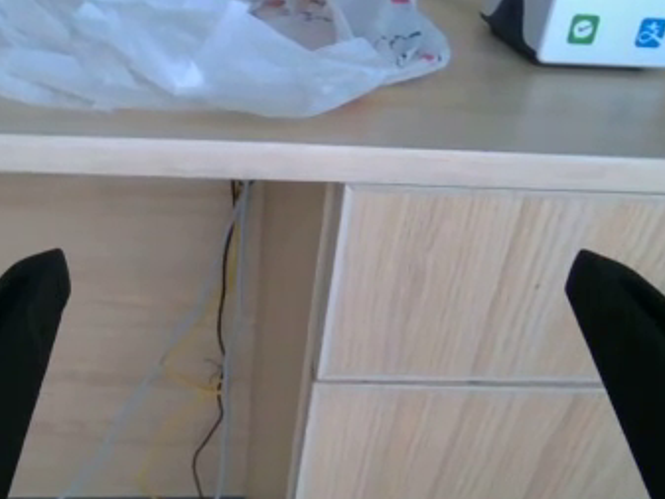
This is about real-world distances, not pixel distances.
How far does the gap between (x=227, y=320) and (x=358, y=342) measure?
52.3cm

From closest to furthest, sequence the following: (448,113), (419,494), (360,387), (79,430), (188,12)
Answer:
(188,12) < (448,113) < (360,387) < (419,494) < (79,430)

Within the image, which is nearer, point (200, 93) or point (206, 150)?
point (200, 93)

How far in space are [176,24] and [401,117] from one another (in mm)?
143

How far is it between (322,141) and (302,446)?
242 mm

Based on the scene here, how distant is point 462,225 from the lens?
0.368 meters

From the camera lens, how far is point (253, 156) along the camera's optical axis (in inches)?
12.59

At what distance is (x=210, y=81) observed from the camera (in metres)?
0.266

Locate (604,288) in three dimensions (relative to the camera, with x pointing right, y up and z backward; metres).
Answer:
(0.049, -0.007, -0.121)

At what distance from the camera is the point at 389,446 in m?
0.479

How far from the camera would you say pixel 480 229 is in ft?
1.217

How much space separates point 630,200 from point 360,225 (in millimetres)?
152

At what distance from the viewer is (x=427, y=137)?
343 millimetres

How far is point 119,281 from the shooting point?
86.2 cm

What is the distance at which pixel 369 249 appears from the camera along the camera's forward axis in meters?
0.368

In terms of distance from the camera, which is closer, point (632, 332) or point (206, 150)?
point (632, 332)

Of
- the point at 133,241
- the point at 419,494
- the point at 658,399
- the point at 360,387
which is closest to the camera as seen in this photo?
the point at 658,399

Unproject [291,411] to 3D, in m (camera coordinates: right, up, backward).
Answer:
(-0.034, -0.122, -0.476)

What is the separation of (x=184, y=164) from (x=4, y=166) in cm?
8.9

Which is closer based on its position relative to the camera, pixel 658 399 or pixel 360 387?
pixel 658 399

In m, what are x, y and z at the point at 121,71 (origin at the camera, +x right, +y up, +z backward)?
(-0.096, 0.079, -0.284)

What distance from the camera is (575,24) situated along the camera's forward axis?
1.437 feet

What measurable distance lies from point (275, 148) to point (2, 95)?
0.145 m
